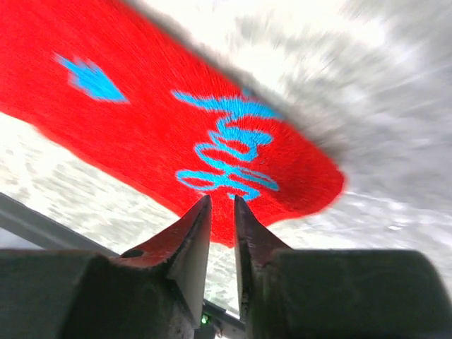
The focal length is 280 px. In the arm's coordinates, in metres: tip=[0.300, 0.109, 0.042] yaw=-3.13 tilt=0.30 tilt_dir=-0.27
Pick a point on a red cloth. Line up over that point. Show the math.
Red cloth: at (141, 121)
Where the gripper would land: (236, 167)
Offset right in the image ≈ -0.059 m
Offset up in the image ≈ 0.023 m
Image right, in the arm's axes = (cos(yaw), sin(yaw)) = (cos(-3.13), sin(-3.13)) = (-1.000, -0.012)
Image up, in the arm's axes = (-sin(yaw), cos(yaw)) = (0.012, -1.000)
Move = offset right × image right + offset up × image up = -0.059 × (-1.000, -0.012) + 0.023 × (0.012, -1.000) = (0.059, -0.022) m
Target = tip + move = (0.300, 0.109) + (0.059, -0.022) = (0.359, 0.087) m
Distance to move = √(0.059² + (-0.022)²) = 0.063 m
Lined up to begin with (within 0.02 m)? 0.063 ≥ 0.02, so no
